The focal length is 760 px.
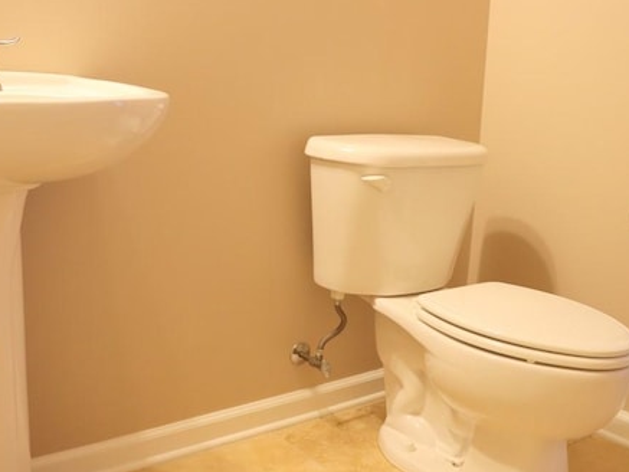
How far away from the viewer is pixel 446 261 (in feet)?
5.85

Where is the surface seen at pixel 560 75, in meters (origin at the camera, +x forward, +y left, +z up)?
(1.96, -0.62, 0.40)

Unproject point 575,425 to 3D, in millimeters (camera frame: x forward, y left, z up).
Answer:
(1405, -471, -344)

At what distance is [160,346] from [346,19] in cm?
88

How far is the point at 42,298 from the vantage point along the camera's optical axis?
1.48 m

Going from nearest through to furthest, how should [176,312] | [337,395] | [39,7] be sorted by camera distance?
[39,7], [176,312], [337,395]

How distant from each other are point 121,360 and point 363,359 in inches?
27.9

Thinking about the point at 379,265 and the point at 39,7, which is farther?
the point at 379,265

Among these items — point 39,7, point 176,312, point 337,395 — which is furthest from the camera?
point 337,395

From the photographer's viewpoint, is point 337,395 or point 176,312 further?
point 337,395

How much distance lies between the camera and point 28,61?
54.0 inches

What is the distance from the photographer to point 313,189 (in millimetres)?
1740

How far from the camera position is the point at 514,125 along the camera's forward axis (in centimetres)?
209

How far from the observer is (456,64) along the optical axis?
207cm

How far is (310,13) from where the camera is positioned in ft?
5.74

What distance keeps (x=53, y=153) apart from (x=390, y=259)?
0.88 metres

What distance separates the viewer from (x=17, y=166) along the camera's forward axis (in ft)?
3.29

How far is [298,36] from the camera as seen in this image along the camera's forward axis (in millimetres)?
1738

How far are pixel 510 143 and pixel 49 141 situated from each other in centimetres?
143

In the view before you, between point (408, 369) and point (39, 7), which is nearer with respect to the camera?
point (39, 7)

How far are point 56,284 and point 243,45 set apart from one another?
649mm

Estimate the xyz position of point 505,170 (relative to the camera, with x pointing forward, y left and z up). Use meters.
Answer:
(2.12, -0.52, 0.18)

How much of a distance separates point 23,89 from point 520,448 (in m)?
1.15
